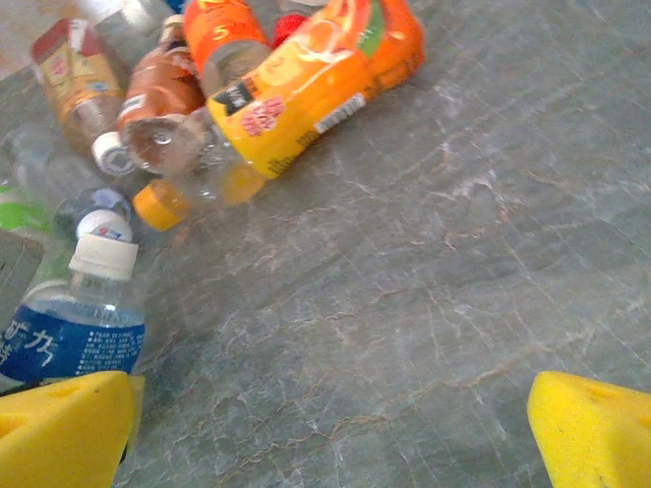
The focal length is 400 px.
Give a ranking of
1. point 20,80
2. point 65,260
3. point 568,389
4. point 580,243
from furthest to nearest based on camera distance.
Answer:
1. point 20,80
2. point 65,260
3. point 580,243
4. point 568,389

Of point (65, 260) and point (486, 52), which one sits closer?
point (486, 52)

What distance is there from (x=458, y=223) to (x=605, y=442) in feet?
0.497

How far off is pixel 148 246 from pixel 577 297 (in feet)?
0.924

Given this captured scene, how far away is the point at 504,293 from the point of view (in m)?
0.190

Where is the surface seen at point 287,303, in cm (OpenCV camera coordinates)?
(-2.5, 3.7, 23.7)

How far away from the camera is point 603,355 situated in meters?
0.166

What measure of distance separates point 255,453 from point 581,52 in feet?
0.930

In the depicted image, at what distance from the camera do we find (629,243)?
17.7 centimetres

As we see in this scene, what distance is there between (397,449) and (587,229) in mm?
137

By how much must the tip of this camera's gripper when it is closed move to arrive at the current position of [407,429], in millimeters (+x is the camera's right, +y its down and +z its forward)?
(36, 53, 92)

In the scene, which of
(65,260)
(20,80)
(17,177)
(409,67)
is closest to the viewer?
(409,67)

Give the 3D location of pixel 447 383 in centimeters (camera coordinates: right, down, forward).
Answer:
(5.5, 6.7, 18.6)

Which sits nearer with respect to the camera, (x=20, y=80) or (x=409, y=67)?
(x=409, y=67)

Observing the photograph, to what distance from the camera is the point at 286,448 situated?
205 mm

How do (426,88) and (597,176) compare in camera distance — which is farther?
(426,88)

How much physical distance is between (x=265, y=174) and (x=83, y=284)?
120 mm

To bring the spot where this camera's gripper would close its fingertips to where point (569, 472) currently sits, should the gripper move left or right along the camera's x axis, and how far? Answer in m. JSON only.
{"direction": "right", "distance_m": 0.048}

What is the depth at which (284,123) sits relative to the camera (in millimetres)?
229

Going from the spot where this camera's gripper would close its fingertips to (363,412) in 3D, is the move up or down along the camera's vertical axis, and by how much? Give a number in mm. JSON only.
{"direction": "down", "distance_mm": 50}

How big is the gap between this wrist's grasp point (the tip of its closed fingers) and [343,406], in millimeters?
119

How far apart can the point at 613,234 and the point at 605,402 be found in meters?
0.137

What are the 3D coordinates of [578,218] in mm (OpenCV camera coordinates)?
(119, -11, 189)

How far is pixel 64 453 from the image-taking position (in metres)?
0.071

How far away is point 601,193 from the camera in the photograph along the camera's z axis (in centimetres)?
18.9

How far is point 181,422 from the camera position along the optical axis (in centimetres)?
23.5

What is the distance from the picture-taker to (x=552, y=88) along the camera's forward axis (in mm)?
219
